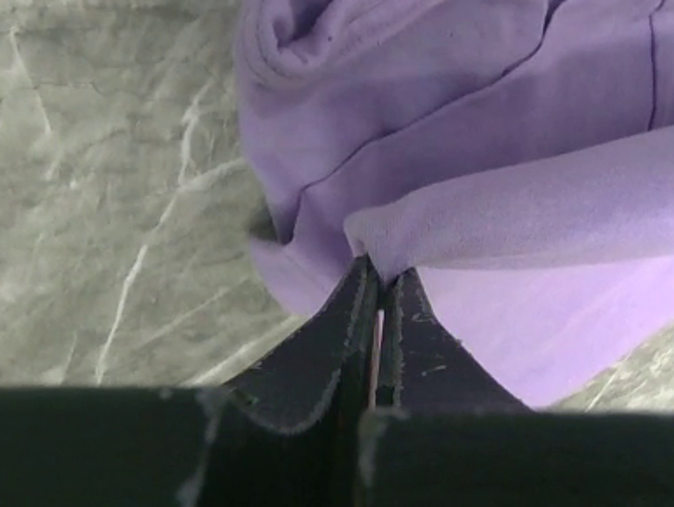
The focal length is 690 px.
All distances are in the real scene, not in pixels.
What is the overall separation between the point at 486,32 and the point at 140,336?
0.15 metres

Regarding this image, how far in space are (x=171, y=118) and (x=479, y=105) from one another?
0.10m

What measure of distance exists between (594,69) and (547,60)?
2.3 centimetres

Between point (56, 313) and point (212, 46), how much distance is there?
0.09 metres

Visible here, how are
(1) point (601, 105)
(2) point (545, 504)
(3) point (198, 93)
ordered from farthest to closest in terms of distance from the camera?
(1) point (601, 105) > (3) point (198, 93) > (2) point (545, 504)

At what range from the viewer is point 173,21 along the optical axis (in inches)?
6.94

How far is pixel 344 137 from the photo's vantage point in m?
0.21

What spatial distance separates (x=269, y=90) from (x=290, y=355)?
0.381 ft

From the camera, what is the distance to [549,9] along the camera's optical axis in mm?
213

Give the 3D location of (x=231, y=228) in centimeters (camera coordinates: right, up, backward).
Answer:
(-3.3, 0.8, -22.1)

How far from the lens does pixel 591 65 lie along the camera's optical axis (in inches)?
9.19

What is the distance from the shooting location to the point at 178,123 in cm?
19.3

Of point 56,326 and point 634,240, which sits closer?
point 634,240

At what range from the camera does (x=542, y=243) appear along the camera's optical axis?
15.5 centimetres

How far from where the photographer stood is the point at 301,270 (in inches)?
9.15

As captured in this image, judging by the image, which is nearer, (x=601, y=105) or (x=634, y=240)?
(x=634, y=240)

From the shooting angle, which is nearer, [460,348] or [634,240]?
[460,348]

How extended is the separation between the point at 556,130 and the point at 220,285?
13.1 centimetres

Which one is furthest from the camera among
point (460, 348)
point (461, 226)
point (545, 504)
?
point (461, 226)

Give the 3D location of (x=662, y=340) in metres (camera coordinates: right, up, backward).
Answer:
(0.193, -0.052, -0.391)

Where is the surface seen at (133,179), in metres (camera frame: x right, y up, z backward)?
(-0.057, 0.021, -0.198)

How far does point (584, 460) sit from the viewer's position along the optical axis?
0.03m

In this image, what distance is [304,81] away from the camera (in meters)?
0.19
